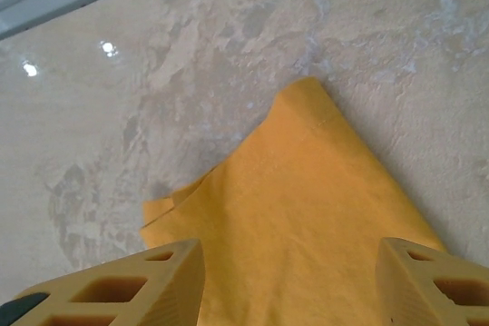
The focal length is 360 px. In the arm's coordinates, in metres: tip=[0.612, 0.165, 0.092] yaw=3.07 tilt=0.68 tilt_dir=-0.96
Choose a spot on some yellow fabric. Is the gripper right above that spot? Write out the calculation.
Yellow fabric: pixel (291, 216)
Going straight down, the gripper lands at: (363, 211)
Gap right in the picture ≈ -0.036 m
Gap up in the picture ≈ -0.006 m
Picture right, in the arm's axes = (cos(yaw), sin(yaw)) = (cos(3.07), sin(3.07)) = (-0.997, 0.072)
Picture up, in the arm's axes = (-sin(yaw), cos(yaw)) = (-0.072, -0.997)
Move = gap right × picture right + gap up × picture up = -0.036 × (-0.997, 0.072) + (-0.006) × (-0.072, -0.997) = (0.036, 0.003) m
Goal = tip + move = (0.612, 0.165) + (0.036, 0.003) = (0.648, 0.168) m
Length of the move = √(0.036² + 0.003²) = 0.036 m
Lined up (within 0.02 m)? 0.036 ≥ 0.02, so no
